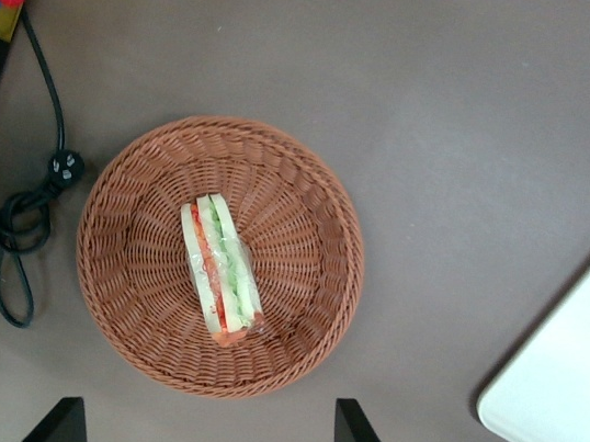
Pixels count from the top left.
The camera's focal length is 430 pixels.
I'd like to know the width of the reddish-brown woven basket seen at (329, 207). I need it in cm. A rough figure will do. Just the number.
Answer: 29
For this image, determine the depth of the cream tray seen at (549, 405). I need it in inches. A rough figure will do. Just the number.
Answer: 19
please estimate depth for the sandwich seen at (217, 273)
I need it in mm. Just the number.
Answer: 388
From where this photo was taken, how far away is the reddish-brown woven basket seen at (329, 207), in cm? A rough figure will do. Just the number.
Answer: 41
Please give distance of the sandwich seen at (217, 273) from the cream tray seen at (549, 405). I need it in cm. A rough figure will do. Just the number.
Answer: 42
